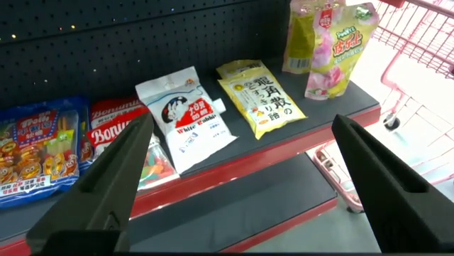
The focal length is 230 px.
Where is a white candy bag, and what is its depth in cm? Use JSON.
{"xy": [175, 98], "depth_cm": 49.5}
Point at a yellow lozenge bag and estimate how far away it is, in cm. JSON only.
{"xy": [264, 103], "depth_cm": 52.2}
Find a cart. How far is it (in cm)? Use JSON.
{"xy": [415, 29], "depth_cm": 49.5}
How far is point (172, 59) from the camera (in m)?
0.57
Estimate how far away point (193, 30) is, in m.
0.55
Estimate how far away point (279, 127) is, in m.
0.50
